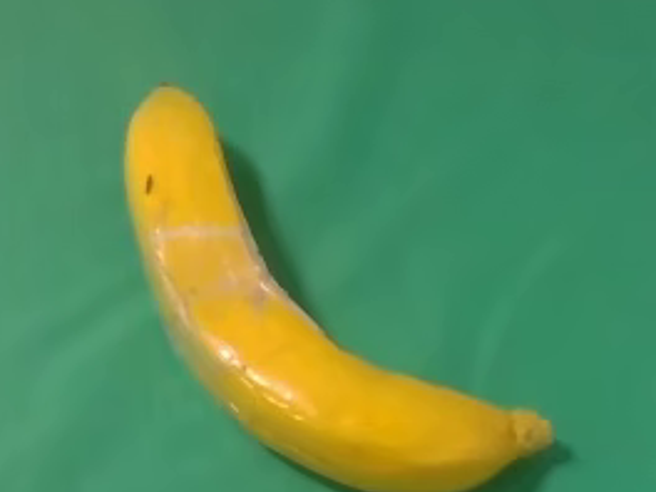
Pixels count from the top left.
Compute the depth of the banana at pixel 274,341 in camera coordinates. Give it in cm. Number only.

43.4

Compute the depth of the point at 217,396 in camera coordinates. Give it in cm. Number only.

44.3

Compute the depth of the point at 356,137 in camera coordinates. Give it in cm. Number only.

53.9

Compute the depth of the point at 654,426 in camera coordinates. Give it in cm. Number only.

44.8

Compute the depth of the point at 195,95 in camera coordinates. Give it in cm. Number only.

55.6

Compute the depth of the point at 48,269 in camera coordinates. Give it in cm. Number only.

49.8

